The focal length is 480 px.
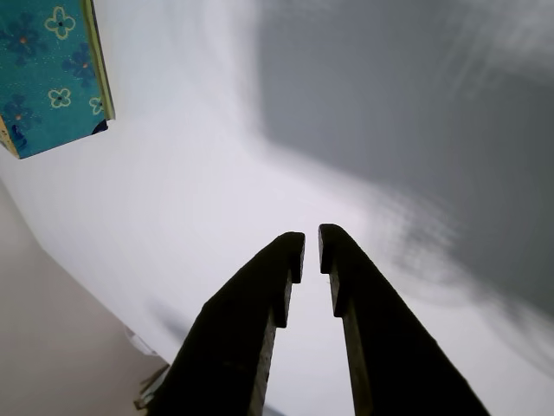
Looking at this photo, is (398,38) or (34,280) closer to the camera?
(398,38)

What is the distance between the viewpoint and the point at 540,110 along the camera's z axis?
11.5 centimetres

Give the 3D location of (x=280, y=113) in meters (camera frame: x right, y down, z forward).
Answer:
(-0.011, -0.033, 0.169)

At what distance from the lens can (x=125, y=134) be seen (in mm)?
239

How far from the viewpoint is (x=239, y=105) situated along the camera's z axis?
7.03 inches

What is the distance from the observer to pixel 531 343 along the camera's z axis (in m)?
0.148

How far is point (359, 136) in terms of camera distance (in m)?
0.155

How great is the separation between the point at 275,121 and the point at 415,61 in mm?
61

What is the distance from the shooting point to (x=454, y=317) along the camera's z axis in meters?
0.165

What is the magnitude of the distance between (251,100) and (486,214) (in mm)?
94

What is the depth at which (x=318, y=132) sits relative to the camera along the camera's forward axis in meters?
0.164

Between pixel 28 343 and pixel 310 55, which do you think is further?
pixel 28 343

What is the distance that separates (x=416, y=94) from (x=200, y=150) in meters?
0.106

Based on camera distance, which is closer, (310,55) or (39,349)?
(310,55)

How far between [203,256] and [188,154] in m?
0.063

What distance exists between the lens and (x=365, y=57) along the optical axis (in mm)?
140

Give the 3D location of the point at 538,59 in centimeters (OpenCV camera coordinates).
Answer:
(6.1, -3.9, 10.8)
